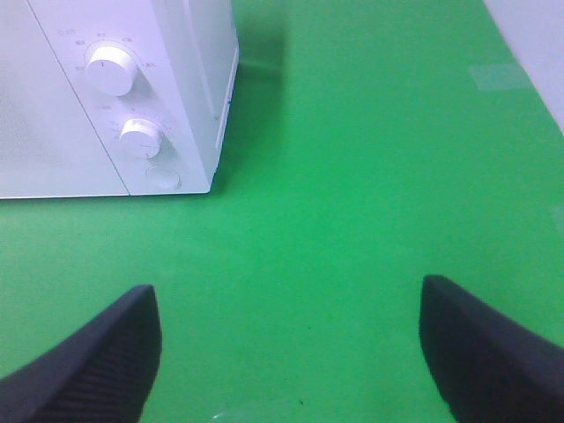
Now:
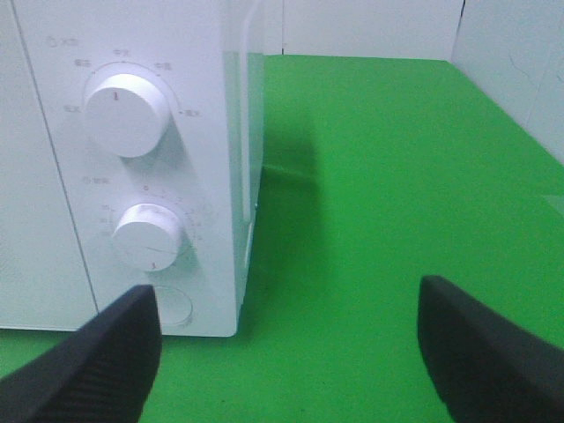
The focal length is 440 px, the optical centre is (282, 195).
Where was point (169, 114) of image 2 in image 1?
[136, 66]
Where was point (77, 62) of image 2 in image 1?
[77, 42]
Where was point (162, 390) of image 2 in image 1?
[168, 224]
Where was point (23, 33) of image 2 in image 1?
[42, 28]
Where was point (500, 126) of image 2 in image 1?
out of view
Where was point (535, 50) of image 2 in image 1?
out of view
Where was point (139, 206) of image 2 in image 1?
[132, 120]
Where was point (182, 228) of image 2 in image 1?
[161, 131]
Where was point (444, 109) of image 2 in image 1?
out of view
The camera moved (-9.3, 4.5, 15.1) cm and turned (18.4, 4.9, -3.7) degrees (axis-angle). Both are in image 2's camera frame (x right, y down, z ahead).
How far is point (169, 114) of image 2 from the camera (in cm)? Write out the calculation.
Match in image 1: (136, 66)
Lens distortion: small
Corrected for the turn = (136, 66) rotated by (-18.4, -4.9, 3.7) degrees = (104, 199)
Parallax in y = 199 − 114 = 85 px
Pixels from centre = 199 − 195 = 4 px
Depth = (focal length × move down − pixels from centre × move ahead) / parallax = (440 × 4.5 − 4 × 15.1) / 85 = (1980 − 60.4) / 85 = 1919.6 / 85 = 22.6 cm
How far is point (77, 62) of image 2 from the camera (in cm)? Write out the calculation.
Match in image 1: (77, 42)
Lens distortion: small
Corrected for the turn = (77, 42) rotated by (-18.4, -4.9, 3.7) degrees = (49, 172)
Parallax in y = 172 − 62 = 110 px
Pixels from centre = 172 − 195 = -23 px
Depth = (focal length × move down − pixels from centre × move ahead) / parallax = (440 × 4.5 − (-23) × 15.1) / 110 = (1980 − (-347.3)) / 110 = 2327.3 / 110 = 21.2 cm
